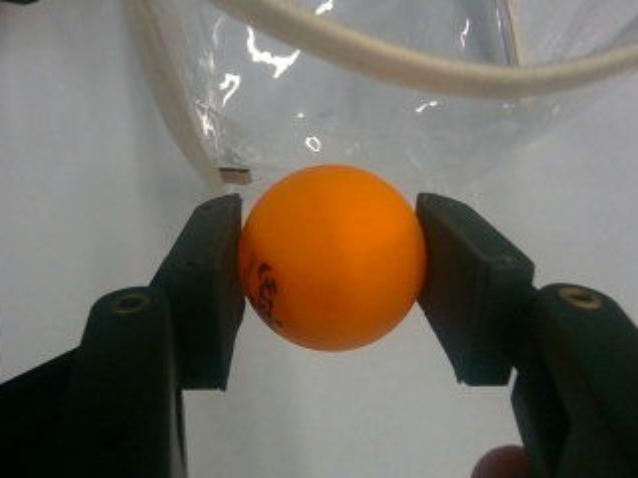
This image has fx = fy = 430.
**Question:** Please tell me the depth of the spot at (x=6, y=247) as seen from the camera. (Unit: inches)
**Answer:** Approximately 11.2 inches.

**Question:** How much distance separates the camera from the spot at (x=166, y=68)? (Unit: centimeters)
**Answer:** Approximately 13.0 centimeters.

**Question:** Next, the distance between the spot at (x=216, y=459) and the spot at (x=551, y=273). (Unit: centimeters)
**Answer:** Approximately 25.8 centimeters.

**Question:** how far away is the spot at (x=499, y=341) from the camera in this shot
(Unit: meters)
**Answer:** Approximately 0.079 meters.

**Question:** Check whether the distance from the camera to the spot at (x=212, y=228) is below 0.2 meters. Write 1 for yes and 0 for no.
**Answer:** 1

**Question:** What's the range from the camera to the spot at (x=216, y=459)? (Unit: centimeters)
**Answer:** Approximately 28.2 centimeters.

